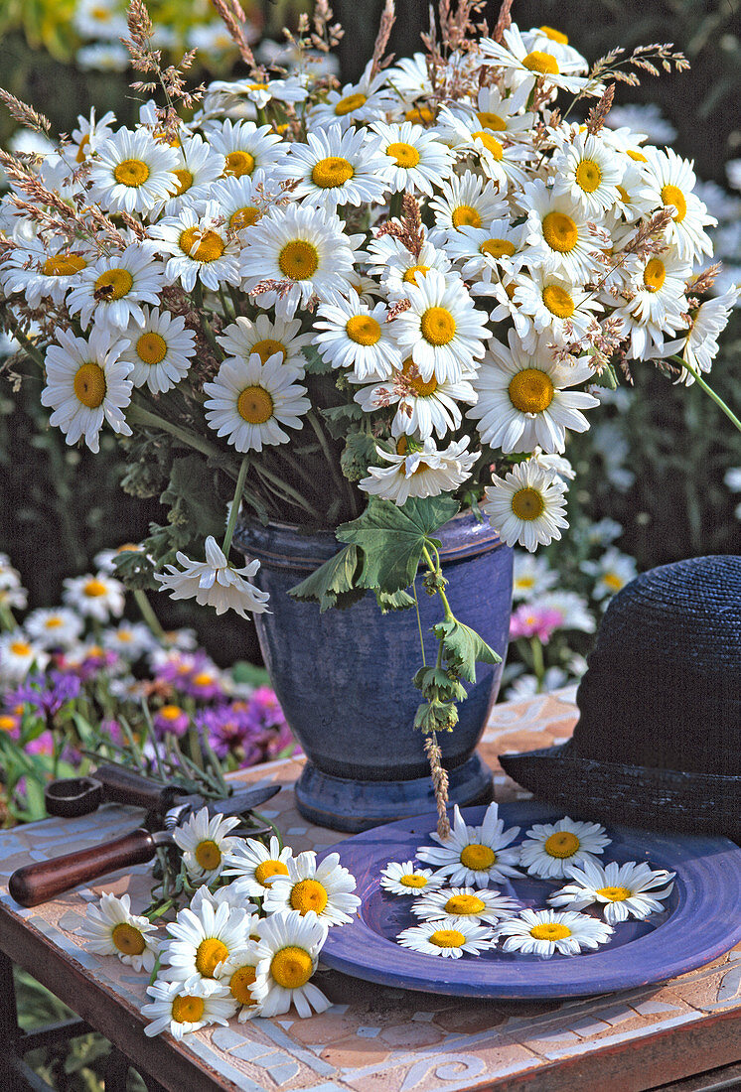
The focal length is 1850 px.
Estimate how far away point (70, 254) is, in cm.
110.9
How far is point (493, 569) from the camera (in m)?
1.20
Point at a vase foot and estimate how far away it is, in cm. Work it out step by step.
Location: (383, 796)
Edges: (296, 803), (491, 785)
Span in pixels = sqrt((491 - 296)^2 + (803 - 785)^2) = 196 px
Physical span ≈ 13.1 cm
Depth = focal length * physical span / span in pixels = 1850 * 13.1 / 196 = 123.6 cm
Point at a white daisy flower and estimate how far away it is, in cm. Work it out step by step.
Location: (616, 888)
Edges: (554, 891), (671, 888)
Span in pixels = sqrt((671 - 554)^2 + (891 - 888)^2) = 117 px
Physical span ≈ 7.1 cm
Depth = focal length * physical span / span in pixels = 1850 * 7.1 / 117 = 112.3 cm
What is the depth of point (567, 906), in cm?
111.9
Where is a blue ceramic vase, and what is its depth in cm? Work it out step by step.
Location: (376, 675)
Edges: (330, 531), (380, 821)
Span in pixels = sqrt((380 - 330)^2 + (821 - 531)^2) = 294 px
Physical span ≈ 19.1 cm
Depth = focal length * physical span / span in pixels = 1850 * 19.1 / 294 = 120.2 cm
